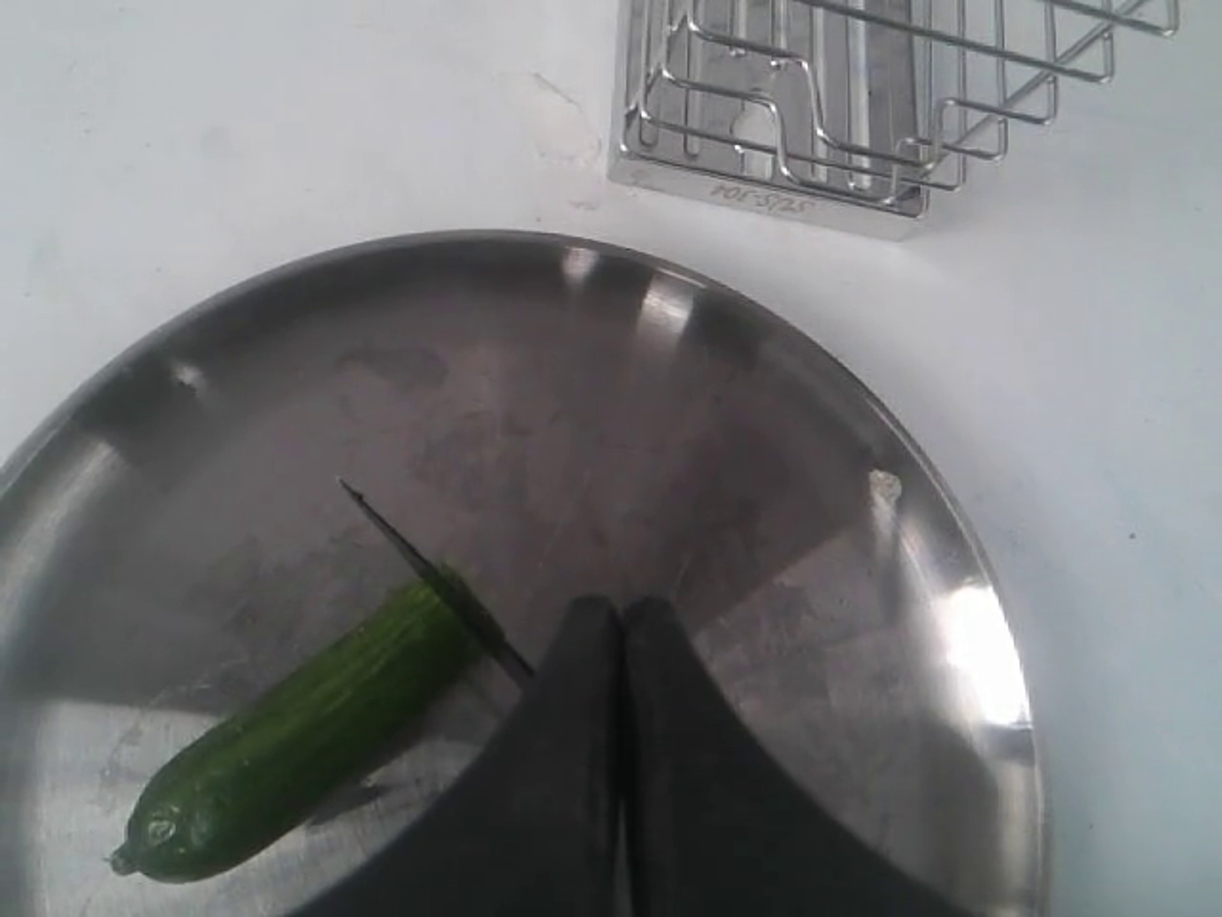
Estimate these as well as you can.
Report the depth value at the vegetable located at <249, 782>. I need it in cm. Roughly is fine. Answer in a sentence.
From where the picture was taken, the vegetable located at <249, 782> is about 18 cm away.
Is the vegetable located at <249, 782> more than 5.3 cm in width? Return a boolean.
false
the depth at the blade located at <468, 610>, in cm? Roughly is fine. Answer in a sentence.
The range from the camera to the blade located at <468, 610> is 22 cm.
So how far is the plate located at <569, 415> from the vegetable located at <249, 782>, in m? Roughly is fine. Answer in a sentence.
The distance separating the plate located at <569, 415> and the vegetable located at <249, 782> is roughly 0.12 m.
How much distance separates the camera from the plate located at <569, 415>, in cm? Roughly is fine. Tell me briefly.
The depth of the plate located at <569, 415> is 25 cm.
